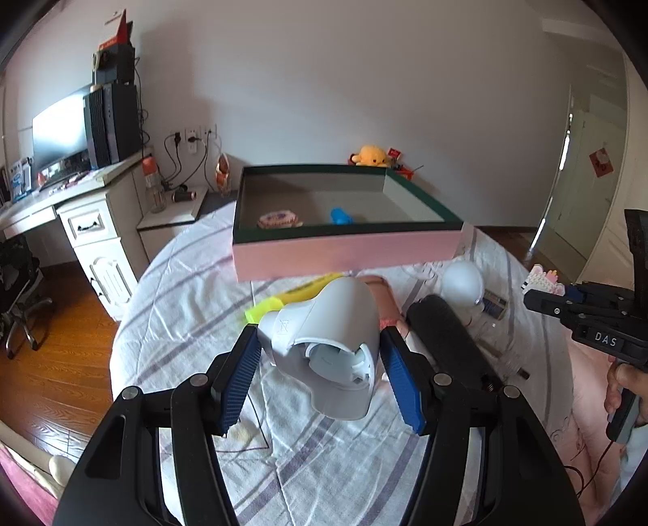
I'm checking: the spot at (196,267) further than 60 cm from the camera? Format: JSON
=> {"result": false}
